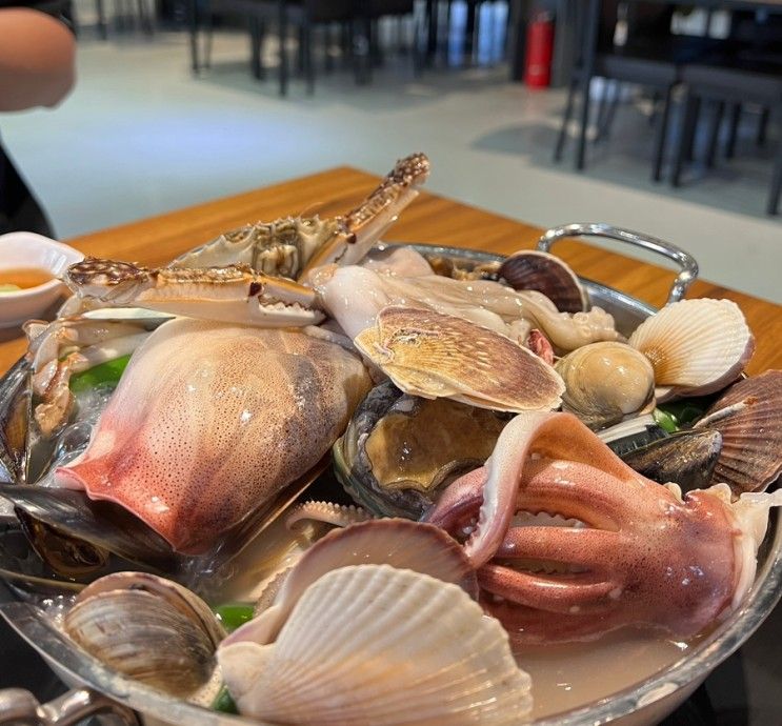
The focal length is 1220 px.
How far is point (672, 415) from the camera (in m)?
0.628
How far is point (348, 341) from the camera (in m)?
0.600
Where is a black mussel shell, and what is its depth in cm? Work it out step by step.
Pixel: (679, 459)
Endpoints: (625, 463), (719, 455)
Span in the image = sqrt((719 - 625)**2 + (463 - 455)**2) = 94 px
Physical span ~ 4.2 cm
Distance from the camera = focal length * physical span / span in the image = 1220 * 4.2 / 94 = 54.5 cm
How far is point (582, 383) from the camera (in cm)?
59.1
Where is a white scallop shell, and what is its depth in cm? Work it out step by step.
Pixel: (696, 344)
Endpoints: (634, 347), (754, 341)
Span in the image = sqrt((754 - 634)**2 + (347 - 341)**2) = 120 px
Physical span ~ 6.2 cm
Distance from the camera = focal length * physical span / span in the image = 1220 * 6.2 / 120 = 63.0 cm
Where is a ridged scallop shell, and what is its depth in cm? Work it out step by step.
Pixel: (357, 552)
Endpoints: (228, 637), (452, 538)
Span in the image = sqrt((452 - 228)**2 + (637 - 538)**2) = 245 px
Physical span ~ 9.2 cm
Distance from the camera = focal length * physical span / span in the image = 1220 * 9.2 / 245 = 45.8 cm
